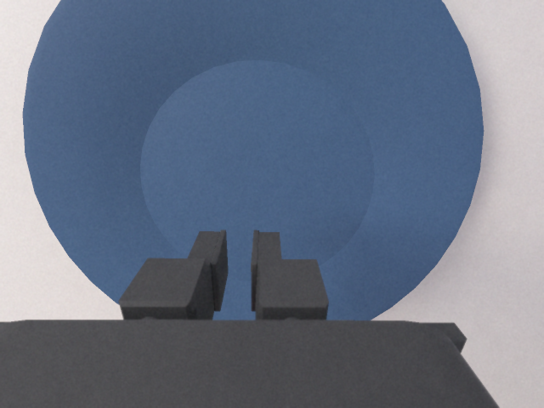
Give me the depth of the plate @ (256, 138).
1. 3 centimeters
2. 7 centimeters
3. 14 centimeters
4. 1 centimeter
3.

Please report the distance between the lens and point (204, 56).
1. 28 centimeters
2. 60 centimeters
3. 130 centimeters
4. 13 centimeters
4.

distance from point (113, 14) to the plate @ (256, 138)?
1. 8 centimeters
2. 14 centimeters
1.

I'd like the distance from the camera to point (113, 14).
1. 11 centimeters
2. 6 centimeters
3. 3 centimeters
4. 2 centimeters
1.

Say whether point (536, 331) is located less than 47 centimeters from the camera that shot this.
1. Yes
2. No
1.

